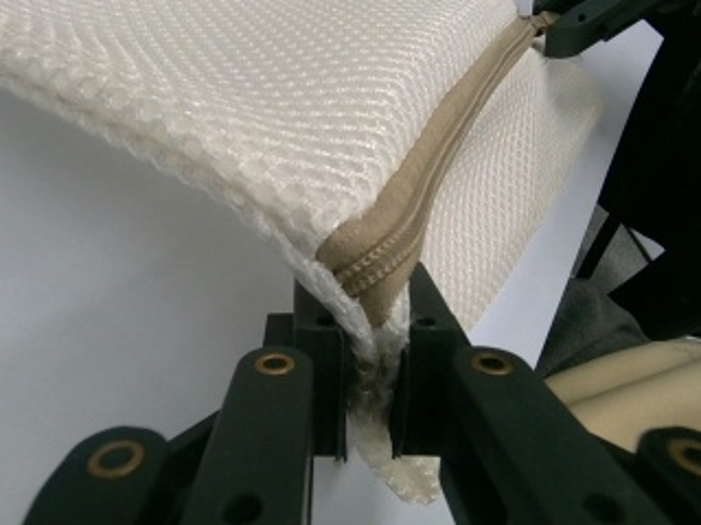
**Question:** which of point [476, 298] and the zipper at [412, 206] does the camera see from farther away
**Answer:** Point [476, 298]

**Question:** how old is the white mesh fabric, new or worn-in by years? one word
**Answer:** Unknown

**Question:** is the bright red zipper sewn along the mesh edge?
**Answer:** The zipper along the mesh edge is tan, not bright red.

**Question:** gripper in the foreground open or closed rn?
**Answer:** Closed on the fabric

